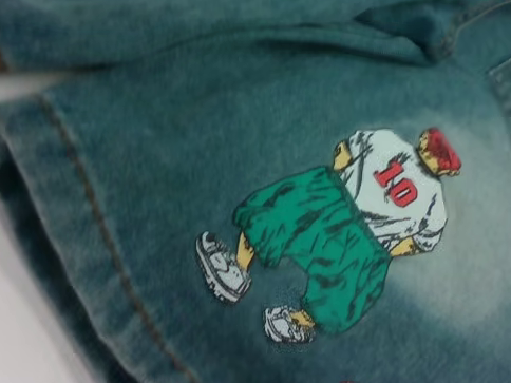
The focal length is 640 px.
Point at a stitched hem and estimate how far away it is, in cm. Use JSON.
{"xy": [35, 134], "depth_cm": 19.2}
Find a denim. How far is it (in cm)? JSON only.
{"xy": [252, 23], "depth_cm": 25.6}
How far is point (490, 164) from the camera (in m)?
0.334
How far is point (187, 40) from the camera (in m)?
0.243
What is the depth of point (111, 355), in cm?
18.7
